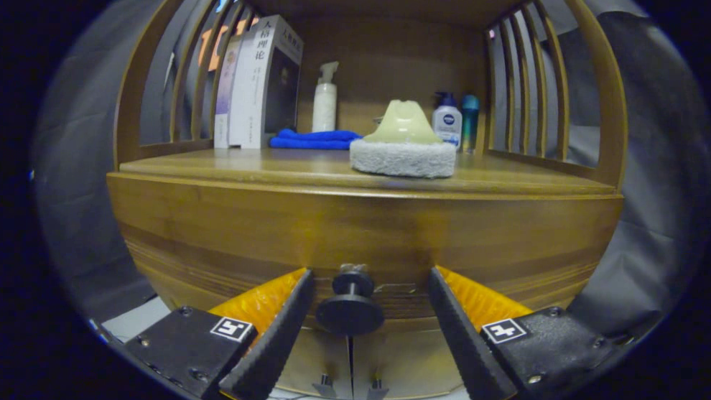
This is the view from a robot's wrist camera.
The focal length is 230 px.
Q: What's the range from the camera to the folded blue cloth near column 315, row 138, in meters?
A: About 0.333 meters.
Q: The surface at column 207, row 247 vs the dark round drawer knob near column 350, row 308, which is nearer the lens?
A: The dark round drawer knob near column 350, row 308.
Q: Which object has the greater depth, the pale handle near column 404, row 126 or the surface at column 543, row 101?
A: The surface at column 543, row 101.
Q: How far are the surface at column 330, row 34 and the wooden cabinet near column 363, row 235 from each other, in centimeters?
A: About 51.2 centimeters.
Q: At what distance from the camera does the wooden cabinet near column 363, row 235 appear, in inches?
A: About 5.3 inches.
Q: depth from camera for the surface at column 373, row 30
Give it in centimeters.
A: About 37.4 centimeters.
